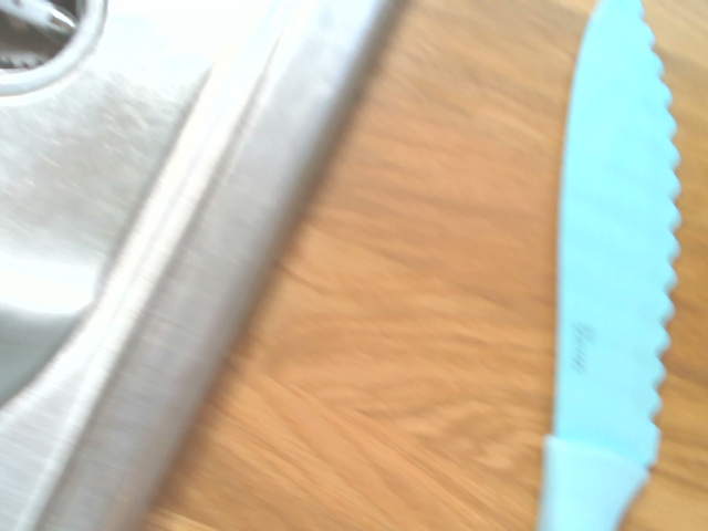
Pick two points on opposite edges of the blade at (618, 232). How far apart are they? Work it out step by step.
Physical size ≈ 3.5 cm
Opposite edges: (560, 230), (673, 234)
Apparent size = √((673 − 560)² + (234 − 230)²) = 113 px
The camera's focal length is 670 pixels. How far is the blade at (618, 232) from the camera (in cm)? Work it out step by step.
Depth = focal length × physical size ÷ apparent size = 670 × 3.5 ÷ 113 = 20.8 cm
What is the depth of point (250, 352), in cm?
20.3
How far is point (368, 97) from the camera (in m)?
0.205
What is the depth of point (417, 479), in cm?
20.5
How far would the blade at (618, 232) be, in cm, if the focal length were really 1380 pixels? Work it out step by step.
Depth = focal length × physical size ÷ apparent size = 1380 × 3.5 ÷ 113 = 42.7 cm
